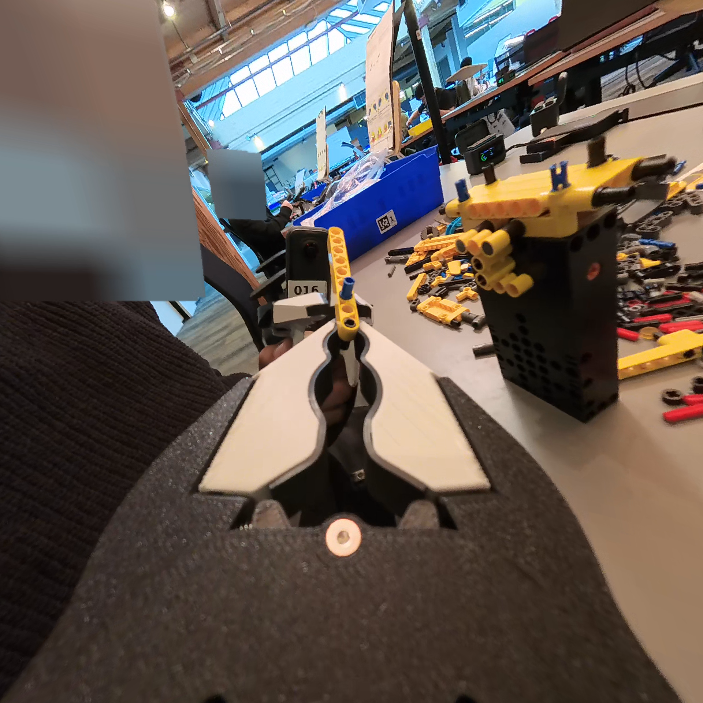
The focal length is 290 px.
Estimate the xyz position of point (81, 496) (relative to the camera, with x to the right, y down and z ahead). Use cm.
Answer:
(-14.3, 7.7, 15.6)

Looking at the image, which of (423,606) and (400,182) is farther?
(400,182)

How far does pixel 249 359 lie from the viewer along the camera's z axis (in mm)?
2520

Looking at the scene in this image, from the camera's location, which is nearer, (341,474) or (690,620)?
(690,620)

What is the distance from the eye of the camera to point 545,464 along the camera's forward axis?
148 mm

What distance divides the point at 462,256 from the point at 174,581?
0.378 meters

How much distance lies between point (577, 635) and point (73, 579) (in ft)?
0.657

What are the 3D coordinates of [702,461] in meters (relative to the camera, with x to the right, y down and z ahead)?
(0.145, 0.046, 0.122)

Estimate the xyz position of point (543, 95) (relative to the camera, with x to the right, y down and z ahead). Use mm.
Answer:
(1489, -1989, 2291)

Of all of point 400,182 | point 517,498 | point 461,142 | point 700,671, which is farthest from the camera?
point 461,142

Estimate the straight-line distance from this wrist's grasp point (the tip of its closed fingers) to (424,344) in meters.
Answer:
0.137

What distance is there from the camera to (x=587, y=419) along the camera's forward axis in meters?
0.153

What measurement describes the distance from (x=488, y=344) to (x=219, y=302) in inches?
210.40

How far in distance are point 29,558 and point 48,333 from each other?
0.124 meters

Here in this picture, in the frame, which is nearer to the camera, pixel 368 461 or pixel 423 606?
pixel 423 606

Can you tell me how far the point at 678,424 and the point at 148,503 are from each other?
207 millimetres

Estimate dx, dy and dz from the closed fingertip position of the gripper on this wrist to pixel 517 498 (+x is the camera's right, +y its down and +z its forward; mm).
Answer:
(35, 46, -90)

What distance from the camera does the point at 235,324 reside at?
361.1cm

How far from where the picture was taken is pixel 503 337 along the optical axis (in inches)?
6.78

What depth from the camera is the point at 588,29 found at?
1.076 feet

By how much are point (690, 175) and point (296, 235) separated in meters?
0.381

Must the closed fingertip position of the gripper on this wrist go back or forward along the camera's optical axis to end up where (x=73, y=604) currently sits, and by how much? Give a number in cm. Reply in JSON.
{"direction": "back", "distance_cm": 10.5}

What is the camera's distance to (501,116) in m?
2.995

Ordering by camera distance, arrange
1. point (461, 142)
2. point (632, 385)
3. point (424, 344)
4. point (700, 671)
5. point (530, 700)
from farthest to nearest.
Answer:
point (461, 142) > point (424, 344) > point (632, 385) > point (700, 671) > point (530, 700)

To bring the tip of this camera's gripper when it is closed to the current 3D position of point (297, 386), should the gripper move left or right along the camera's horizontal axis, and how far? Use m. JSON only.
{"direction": "left", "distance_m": 0.017}

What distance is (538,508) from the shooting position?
61 millimetres

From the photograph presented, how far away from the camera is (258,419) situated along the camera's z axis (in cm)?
8.1
